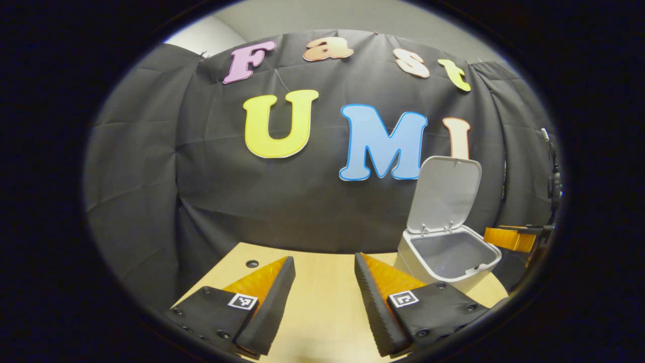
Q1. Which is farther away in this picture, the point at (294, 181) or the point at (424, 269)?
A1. The point at (294, 181) lies farther out.

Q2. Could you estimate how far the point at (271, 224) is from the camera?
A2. Approximately 65.4 centimetres.

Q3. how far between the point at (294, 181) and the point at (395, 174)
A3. They're about 38.7 centimetres apart.

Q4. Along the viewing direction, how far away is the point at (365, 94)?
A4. About 54.0 centimetres.

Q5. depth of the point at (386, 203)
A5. Close to 58.6 centimetres.

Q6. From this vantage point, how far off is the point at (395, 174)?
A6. 56.0 centimetres, roughly.

